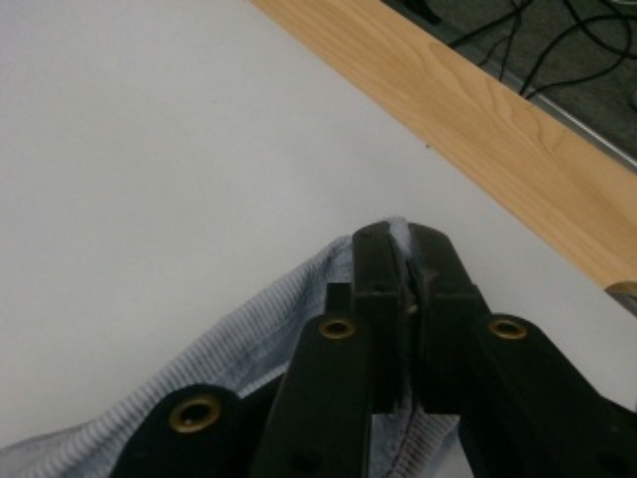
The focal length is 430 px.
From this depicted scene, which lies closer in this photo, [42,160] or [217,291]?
[217,291]

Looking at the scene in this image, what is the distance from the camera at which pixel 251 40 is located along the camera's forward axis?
12.67 inches

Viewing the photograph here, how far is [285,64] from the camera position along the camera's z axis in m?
0.307

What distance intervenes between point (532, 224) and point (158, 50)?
286 mm

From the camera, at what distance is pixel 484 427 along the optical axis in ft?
0.215

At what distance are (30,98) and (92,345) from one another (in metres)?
0.191

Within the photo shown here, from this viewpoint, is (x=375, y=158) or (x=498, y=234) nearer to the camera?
(x=498, y=234)

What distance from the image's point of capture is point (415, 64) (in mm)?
325

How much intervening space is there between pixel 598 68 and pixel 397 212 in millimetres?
1275

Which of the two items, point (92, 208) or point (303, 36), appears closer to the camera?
point (92, 208)

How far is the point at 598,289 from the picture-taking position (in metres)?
0.213

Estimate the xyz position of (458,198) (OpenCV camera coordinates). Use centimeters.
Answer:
(8.1, -2.4, 24.4)

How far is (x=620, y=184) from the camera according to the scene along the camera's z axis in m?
0.262

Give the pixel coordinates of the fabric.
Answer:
[251, 349]

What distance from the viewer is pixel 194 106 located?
0.965ft

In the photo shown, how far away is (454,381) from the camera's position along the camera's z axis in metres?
0.079

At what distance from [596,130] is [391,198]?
108.8 cm

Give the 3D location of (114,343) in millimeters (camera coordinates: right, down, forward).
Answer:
(-99, 51, 220)
